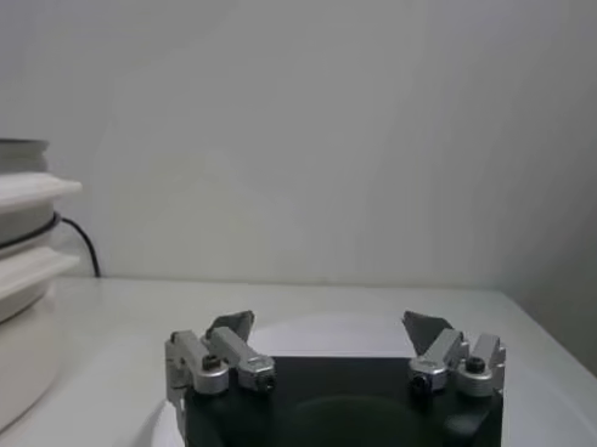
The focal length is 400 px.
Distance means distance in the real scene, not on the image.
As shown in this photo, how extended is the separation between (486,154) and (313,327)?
0.348 meters

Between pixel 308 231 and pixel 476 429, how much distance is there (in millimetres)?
480

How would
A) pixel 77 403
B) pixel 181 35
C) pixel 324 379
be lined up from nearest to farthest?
pixel 324 379 → pixel 77 403 → pixel 181 35

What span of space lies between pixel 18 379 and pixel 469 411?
0.344m

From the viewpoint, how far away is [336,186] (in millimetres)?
577

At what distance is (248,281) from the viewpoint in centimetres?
62.3

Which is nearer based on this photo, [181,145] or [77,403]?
[77,403]

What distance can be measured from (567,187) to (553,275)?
0.442 feet

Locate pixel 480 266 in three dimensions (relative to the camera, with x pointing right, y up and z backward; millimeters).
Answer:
(277, -66, -595)

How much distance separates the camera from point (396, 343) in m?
0.416

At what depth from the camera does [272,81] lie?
0.547 m

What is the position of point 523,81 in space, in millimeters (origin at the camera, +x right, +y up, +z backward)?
(303, 191, -524)

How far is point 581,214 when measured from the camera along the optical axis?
56.5 centimetres

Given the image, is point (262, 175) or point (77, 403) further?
point (262, 175)

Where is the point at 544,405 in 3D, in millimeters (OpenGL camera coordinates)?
(200, -148, -315)

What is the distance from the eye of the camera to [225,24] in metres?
0.534

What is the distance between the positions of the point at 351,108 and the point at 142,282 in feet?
1.336

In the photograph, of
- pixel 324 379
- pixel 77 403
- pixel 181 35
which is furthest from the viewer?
pixel 181 35

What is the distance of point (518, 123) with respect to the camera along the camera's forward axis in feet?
1.767

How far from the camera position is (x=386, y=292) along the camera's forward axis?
0.592 metres

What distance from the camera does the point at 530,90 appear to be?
52.6 cm

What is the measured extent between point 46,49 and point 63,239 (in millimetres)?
277

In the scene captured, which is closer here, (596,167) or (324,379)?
(324,379)
